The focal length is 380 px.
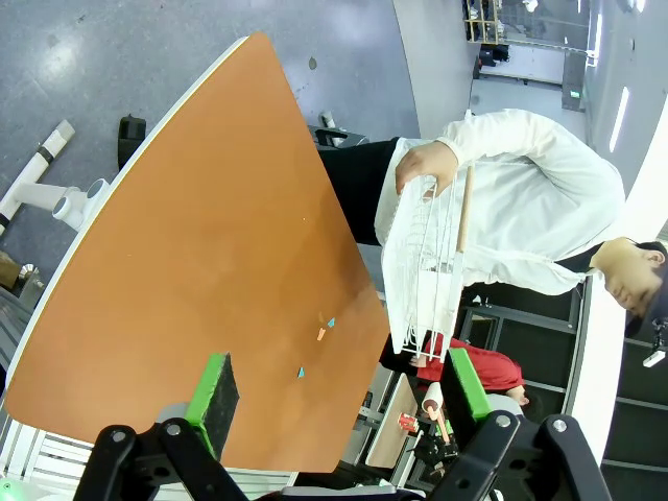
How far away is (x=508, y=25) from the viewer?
11.745 ft

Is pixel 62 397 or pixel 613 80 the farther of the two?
pixel 613 80

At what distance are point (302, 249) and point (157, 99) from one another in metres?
0.754

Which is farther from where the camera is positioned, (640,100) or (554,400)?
(554,400)

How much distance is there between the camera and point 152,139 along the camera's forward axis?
0.372 metres

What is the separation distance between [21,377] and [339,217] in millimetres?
671

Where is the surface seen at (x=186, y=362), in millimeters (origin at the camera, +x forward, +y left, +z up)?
(477, 201, -146)

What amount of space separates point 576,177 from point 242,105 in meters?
0.690

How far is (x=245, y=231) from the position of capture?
549 mm

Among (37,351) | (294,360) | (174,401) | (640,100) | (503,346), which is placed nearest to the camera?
(37,351)

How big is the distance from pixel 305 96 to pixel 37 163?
4.291ft

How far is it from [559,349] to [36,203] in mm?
4021

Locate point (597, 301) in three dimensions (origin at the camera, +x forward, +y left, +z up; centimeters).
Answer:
(315.4, -266.0, -45.4)

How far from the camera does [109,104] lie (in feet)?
2.886

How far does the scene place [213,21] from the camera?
3.667 ft

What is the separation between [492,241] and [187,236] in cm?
63.2

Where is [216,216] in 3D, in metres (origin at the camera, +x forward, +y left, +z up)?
(0.487, 0.156, 0.053)

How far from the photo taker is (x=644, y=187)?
2.438m

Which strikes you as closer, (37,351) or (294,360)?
(37,351)

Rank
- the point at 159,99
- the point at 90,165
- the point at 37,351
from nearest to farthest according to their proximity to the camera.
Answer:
the point at 37,351
the point at 90,165
the point at 159,99

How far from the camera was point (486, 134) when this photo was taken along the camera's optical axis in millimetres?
668

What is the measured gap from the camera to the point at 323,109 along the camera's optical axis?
1898mm

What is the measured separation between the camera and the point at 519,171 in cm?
79.1
